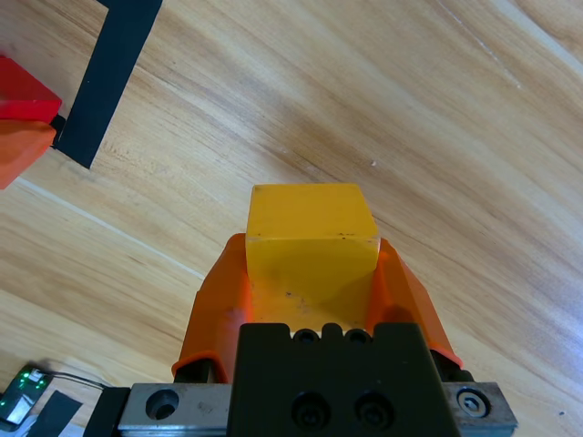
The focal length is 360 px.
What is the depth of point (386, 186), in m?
0.205
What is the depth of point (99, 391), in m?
0.292
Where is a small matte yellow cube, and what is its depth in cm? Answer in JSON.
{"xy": [312, 243], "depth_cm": 11.0}
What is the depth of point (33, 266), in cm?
23.6
